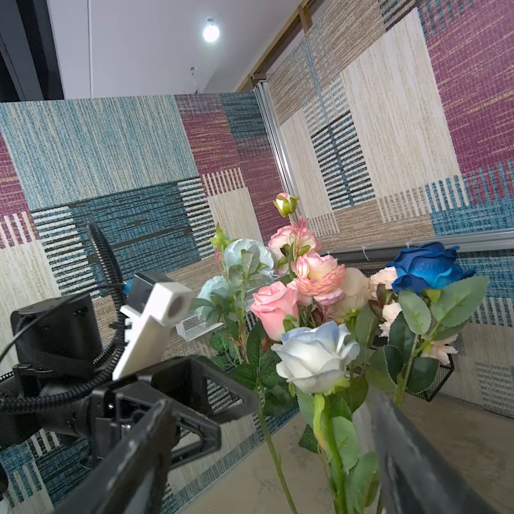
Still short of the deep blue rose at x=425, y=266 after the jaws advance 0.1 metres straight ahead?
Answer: yes
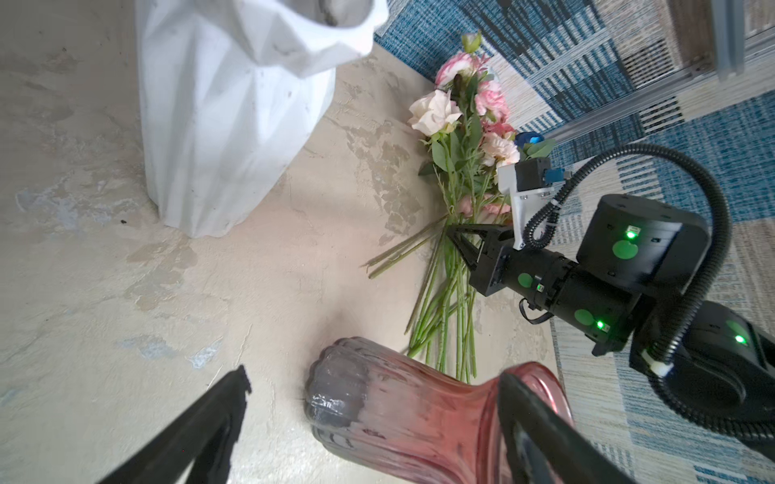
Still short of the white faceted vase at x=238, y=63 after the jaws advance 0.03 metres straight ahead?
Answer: yes
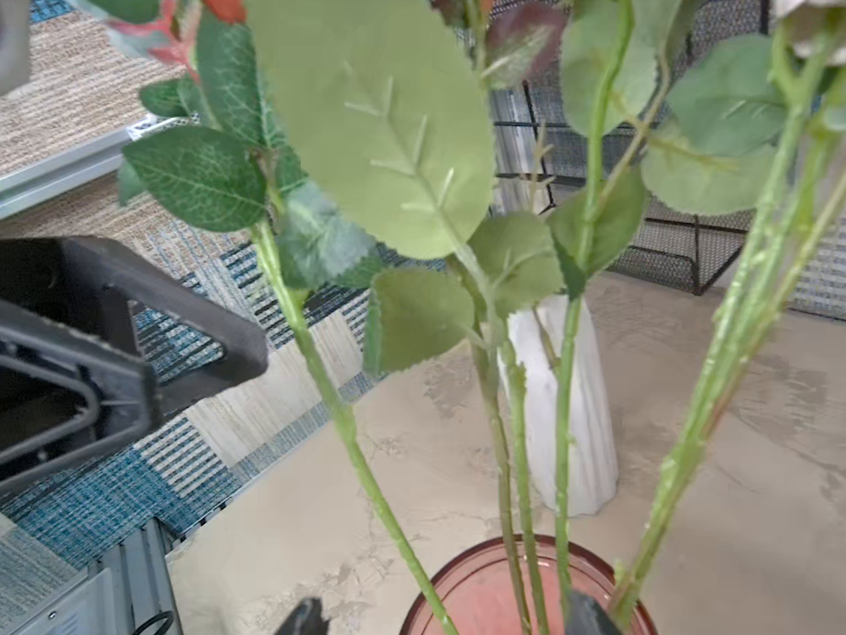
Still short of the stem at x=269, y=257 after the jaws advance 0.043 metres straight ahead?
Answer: yes
